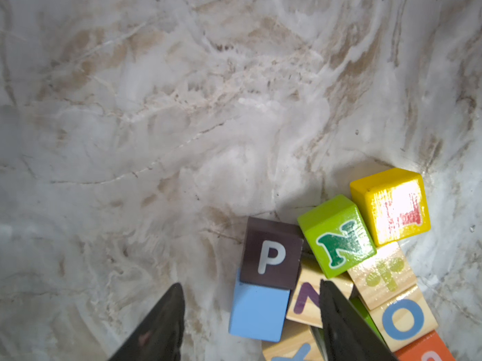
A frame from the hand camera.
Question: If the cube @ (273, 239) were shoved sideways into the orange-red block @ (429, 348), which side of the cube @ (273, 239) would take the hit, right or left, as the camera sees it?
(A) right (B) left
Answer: A

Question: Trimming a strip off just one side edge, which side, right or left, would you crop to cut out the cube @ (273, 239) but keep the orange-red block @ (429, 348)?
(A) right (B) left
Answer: B

